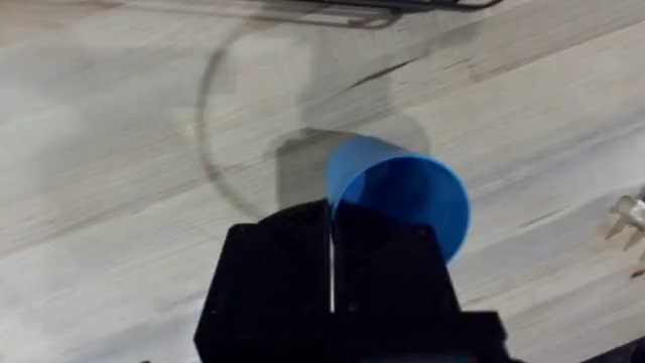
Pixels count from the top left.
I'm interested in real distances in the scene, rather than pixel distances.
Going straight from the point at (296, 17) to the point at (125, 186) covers 0.181 meters.
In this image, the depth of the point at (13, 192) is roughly 0.272 meters.
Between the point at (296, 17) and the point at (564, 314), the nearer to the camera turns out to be the point at (296, 17).
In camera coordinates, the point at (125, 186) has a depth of 0.281 meters.
